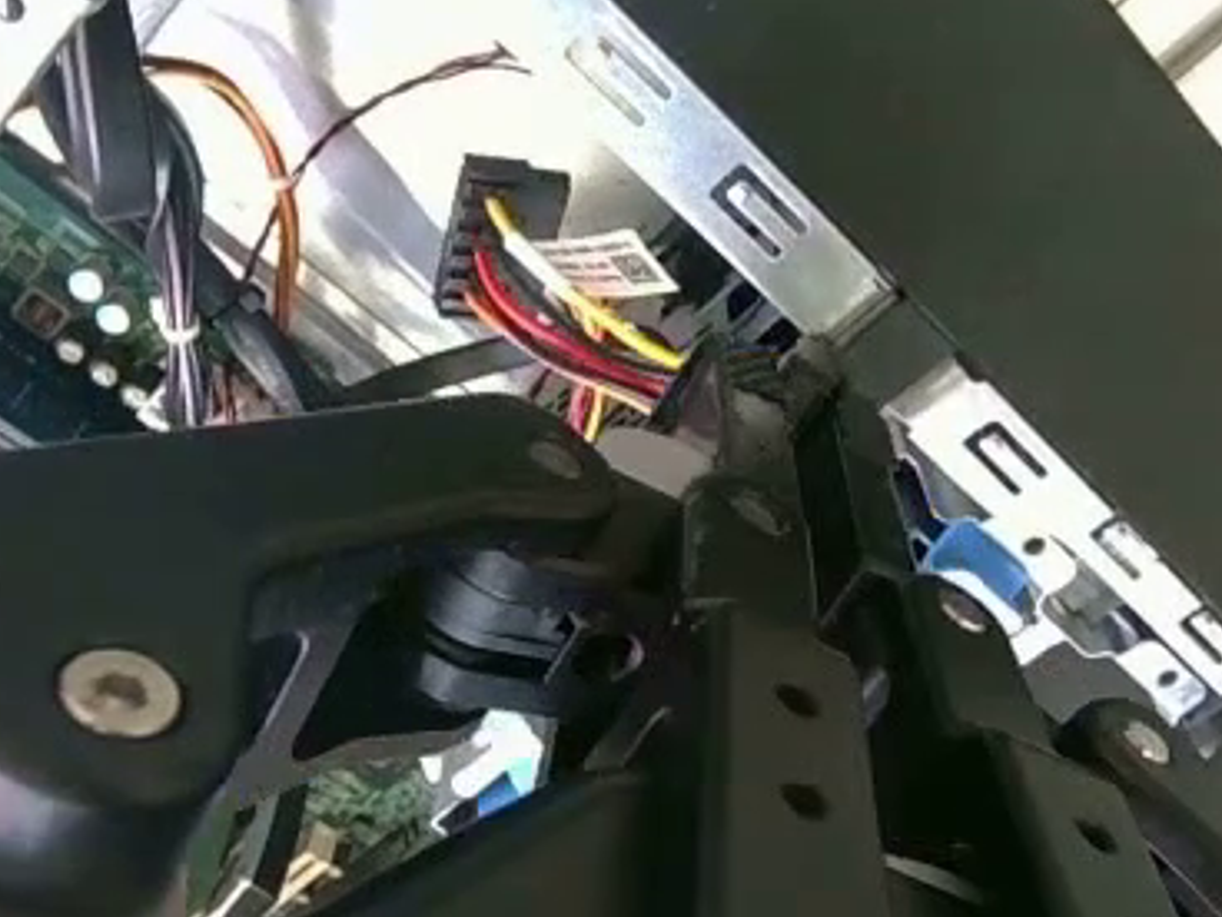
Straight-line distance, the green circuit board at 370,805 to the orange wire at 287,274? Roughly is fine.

188 mm.

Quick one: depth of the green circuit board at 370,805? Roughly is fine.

416 mm.

